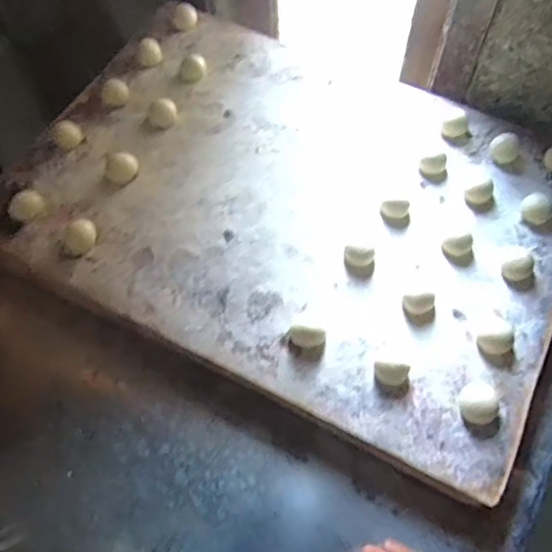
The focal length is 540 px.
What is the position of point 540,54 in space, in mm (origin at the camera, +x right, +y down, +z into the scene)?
(300, -251, 606)

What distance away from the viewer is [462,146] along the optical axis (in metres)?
0.630

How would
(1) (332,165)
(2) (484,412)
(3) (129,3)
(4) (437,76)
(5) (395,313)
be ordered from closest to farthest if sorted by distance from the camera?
(2) (484,412) < (5) (395,313) < (1) (332,165) < (4) (437,76) < (3) (129,3)

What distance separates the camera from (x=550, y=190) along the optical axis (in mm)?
594

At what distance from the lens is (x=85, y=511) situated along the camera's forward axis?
488 millimetres

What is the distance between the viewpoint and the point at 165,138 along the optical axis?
2.119 ft

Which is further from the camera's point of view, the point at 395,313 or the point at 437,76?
the point at 437,76

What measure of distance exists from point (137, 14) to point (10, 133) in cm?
91.0

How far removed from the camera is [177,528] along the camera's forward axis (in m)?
0.480

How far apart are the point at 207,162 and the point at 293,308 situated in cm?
21.3

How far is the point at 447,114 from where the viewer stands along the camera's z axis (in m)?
0.643

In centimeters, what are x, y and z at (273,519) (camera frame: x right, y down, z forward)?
(-0.2, 21.9, 48.3)

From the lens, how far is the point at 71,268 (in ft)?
1.874

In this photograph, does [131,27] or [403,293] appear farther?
[131,27]

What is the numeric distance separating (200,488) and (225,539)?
4.9cm

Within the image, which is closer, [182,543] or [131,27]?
[182,543]

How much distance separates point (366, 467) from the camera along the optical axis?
0.510 meters

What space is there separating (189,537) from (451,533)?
9.20 inches

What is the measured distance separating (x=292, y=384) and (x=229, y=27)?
0.507m

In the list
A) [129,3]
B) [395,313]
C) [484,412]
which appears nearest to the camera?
[484,412]

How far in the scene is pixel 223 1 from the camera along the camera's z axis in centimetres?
79.7

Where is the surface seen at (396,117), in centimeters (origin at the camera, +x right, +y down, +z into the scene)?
(14.7, -19.3, 65.6)

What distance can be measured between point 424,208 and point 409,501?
30.0 cm
